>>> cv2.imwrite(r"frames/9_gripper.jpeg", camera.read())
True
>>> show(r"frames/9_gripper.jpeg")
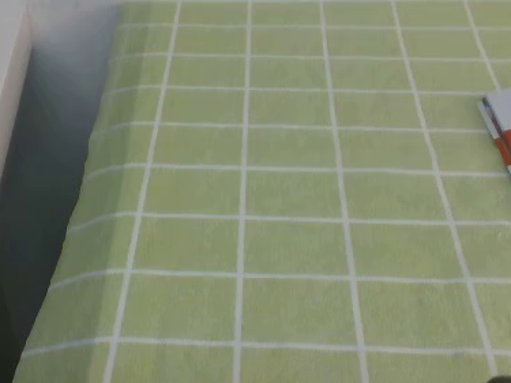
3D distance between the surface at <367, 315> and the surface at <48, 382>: 13.1 cm
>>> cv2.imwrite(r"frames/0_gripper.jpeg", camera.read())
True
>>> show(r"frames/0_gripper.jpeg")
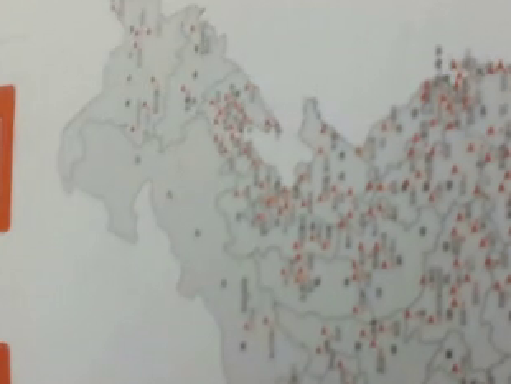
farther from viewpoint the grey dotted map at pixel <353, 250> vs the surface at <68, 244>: the surface at <68, 244>
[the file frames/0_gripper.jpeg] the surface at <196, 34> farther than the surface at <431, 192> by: 2.6 cm
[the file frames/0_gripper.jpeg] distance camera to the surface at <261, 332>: 15.5 cm
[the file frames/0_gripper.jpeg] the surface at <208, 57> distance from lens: 16.5 cm
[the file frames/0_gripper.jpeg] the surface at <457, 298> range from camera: 13.7 cm
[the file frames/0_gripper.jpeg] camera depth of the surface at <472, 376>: 13.6 cm
